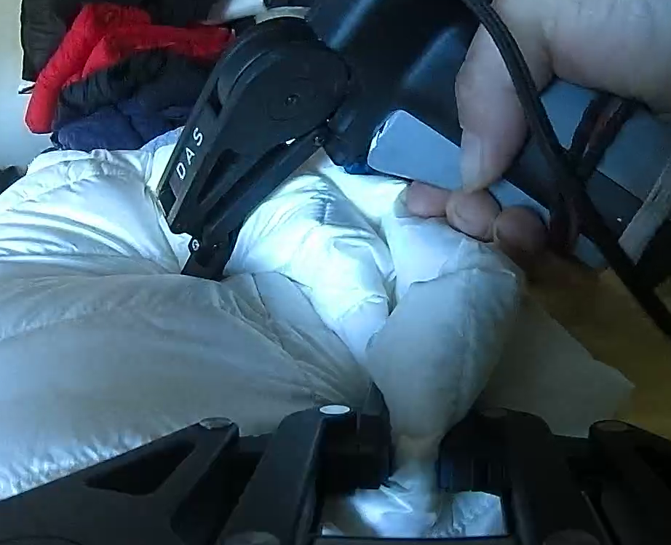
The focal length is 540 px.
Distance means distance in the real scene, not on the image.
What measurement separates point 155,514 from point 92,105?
1583 millimetres

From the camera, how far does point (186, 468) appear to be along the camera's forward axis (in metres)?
0.081

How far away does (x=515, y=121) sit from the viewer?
138mm

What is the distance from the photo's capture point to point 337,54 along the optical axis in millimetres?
155

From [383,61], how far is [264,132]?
4.3 cm

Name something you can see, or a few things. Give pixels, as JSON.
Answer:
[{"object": "white puffer jacket", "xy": [78, 323]}]

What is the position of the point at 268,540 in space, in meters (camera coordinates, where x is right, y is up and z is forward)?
(-0.009, -0.034, 0.064)

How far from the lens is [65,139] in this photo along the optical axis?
1486mm

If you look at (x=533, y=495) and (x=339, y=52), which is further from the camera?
(x=339, y=52)

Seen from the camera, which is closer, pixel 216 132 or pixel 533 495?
pixel 533 495

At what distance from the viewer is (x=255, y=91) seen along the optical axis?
0.153m

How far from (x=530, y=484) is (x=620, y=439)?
0.91 inches

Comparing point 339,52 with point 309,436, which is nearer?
point 309,436

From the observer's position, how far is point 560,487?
0.230ft

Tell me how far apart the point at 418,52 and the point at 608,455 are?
12.9 centimetres

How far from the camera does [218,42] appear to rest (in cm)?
150.8

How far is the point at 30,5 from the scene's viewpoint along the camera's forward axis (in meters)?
1.464

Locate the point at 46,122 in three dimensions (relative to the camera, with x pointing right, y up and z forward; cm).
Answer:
(-96.6, 47.6, 157.6)
